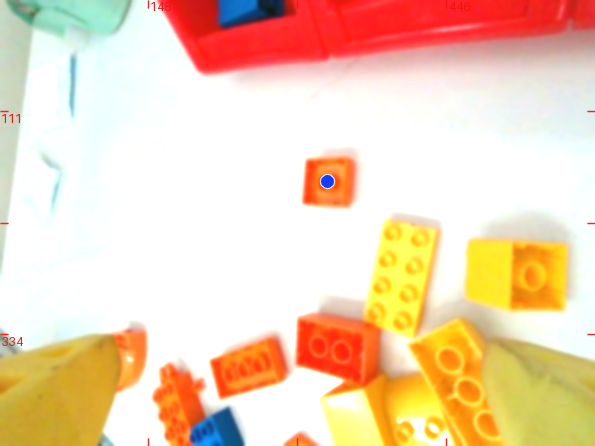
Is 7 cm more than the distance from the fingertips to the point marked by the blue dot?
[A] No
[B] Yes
A
